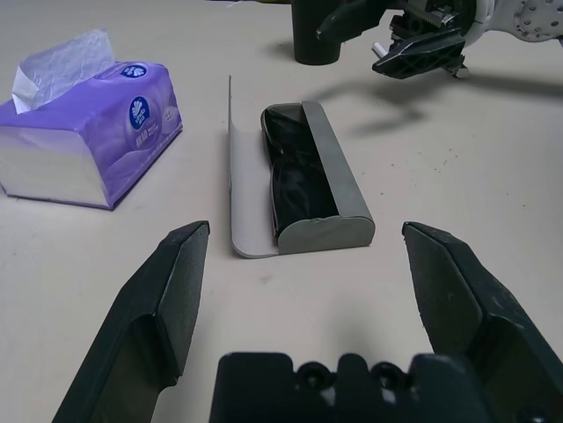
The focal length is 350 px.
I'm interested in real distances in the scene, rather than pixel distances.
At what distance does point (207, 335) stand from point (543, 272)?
182 millimetres

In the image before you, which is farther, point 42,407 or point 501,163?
point 501,163

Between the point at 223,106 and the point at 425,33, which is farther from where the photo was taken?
the point at 223,106

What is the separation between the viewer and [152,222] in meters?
0.235

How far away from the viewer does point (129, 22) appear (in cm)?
69.1

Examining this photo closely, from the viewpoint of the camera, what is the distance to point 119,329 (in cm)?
7.2

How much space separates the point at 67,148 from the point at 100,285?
0.092 meters

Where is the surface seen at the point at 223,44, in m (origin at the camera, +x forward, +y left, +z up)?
(0.541, 0.091, 0.260)

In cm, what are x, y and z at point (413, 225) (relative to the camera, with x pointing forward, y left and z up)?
(11.7, -4.4, -0.5)

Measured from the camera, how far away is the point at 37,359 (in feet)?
0.541

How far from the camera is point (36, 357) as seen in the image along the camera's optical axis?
166 mm

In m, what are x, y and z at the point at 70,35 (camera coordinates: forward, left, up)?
(0.635, 0.392, 0.323)

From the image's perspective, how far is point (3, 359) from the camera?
0.166m

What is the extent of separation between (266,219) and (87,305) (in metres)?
0.114

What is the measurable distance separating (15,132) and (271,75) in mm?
289

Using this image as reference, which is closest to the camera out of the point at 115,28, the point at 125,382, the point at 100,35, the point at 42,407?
the point at 125,382

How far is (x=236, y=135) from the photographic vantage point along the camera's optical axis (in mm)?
319

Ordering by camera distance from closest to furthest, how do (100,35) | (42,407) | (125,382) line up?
(125,382) < (42,407) < (100,35)

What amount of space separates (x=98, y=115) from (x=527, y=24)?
0.368m

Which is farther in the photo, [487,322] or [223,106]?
[223,106]

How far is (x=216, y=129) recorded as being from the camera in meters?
0.330

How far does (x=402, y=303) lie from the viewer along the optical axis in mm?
177

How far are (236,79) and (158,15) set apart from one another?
0.444 m
